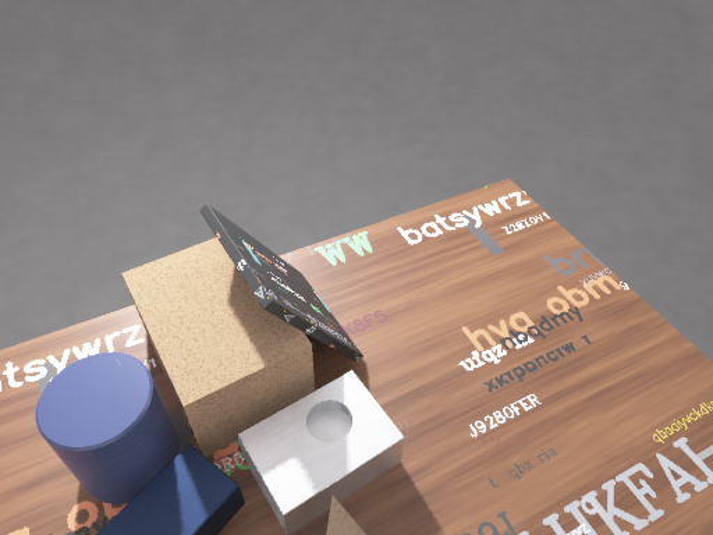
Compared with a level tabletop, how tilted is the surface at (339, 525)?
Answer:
70°.
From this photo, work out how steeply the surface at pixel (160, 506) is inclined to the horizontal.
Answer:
0°.
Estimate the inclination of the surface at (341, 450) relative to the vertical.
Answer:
90°.
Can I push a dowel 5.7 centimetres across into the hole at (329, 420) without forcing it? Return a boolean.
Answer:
False
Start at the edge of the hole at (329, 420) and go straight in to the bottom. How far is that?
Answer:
0.9 centimetres.
